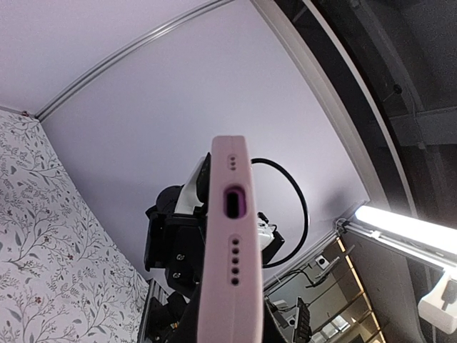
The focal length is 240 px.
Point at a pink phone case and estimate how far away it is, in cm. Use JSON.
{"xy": [230, 314], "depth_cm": 4.8}
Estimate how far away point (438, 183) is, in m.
1.896
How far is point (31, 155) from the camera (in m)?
0.527
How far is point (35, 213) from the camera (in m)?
0.429
